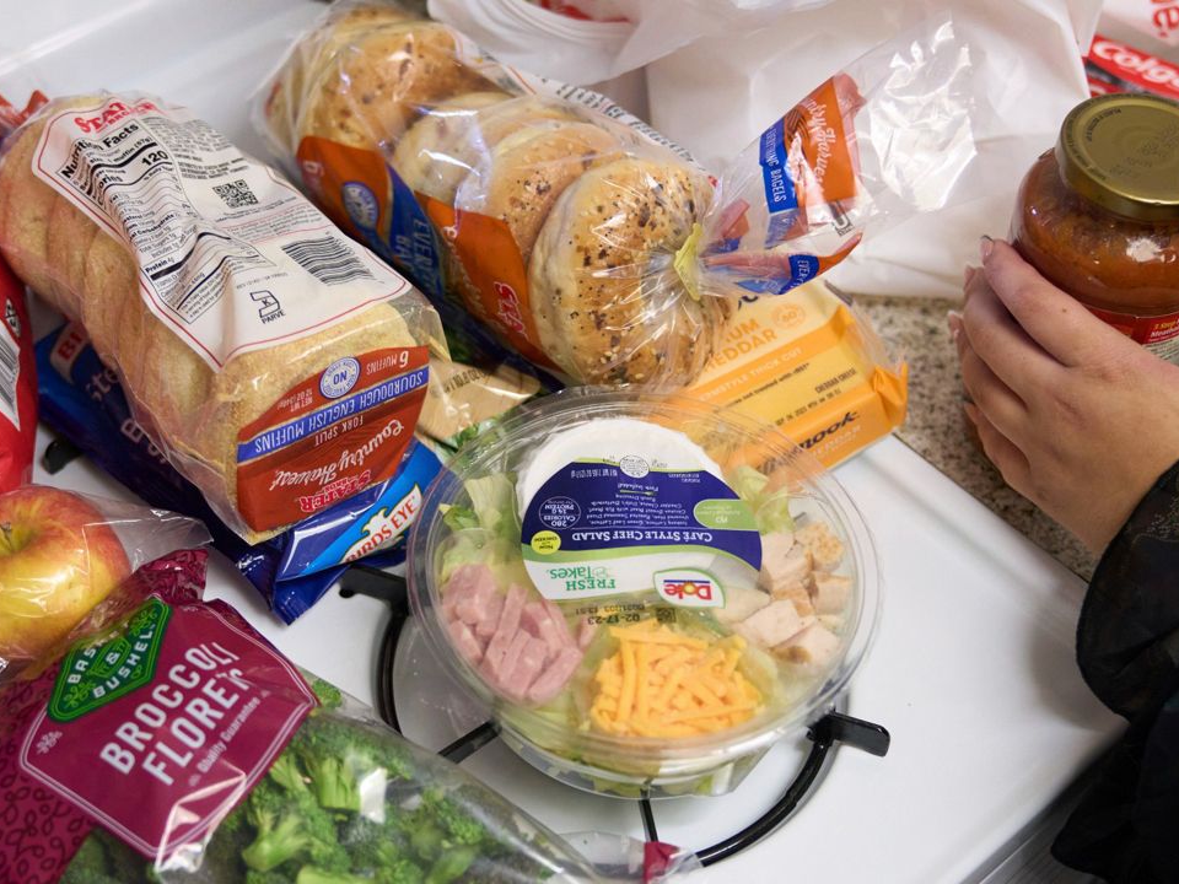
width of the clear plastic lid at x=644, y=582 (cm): 16.9
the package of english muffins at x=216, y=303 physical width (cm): 10.1
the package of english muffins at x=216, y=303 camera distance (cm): 60.5
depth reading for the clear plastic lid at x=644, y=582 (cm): 59.1
